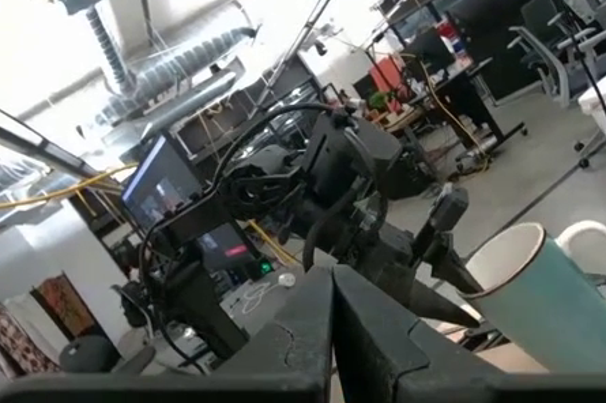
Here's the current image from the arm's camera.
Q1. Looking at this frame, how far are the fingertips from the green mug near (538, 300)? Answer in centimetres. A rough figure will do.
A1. 32 cm

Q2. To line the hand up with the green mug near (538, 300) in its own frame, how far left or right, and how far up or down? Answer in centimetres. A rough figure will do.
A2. right 19 cm, down 14 cm

